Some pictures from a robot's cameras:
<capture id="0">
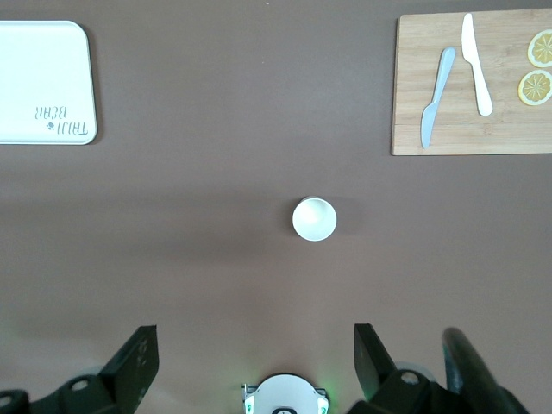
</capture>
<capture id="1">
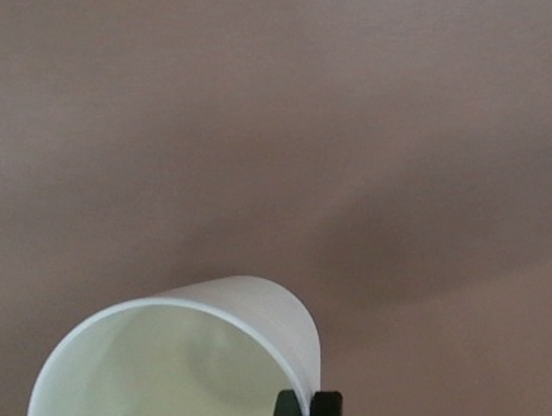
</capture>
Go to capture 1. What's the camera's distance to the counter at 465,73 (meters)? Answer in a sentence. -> It's about 0.261 m away.
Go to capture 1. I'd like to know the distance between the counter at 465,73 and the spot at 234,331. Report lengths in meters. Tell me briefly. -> roughly 0.157 m
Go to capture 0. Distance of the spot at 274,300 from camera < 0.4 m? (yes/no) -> no
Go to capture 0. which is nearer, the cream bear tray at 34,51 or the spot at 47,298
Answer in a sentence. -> The cream bear tray at 34,51 is the nearer one.
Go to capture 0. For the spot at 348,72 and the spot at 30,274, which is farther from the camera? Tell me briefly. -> The spot at 30,274.
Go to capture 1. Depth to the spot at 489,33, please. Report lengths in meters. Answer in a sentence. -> It's about 0.255 m away.
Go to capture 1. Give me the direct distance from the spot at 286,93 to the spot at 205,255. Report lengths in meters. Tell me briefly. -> Around 0.090 m, point to point.
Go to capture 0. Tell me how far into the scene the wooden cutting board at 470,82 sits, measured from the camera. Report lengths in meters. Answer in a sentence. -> The wooden cutting board at 470,82 sits about 0.583 m away.
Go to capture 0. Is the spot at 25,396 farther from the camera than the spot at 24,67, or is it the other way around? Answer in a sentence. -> It's the spot at 24,67.
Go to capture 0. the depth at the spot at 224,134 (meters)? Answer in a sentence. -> It's 0.638 m away.
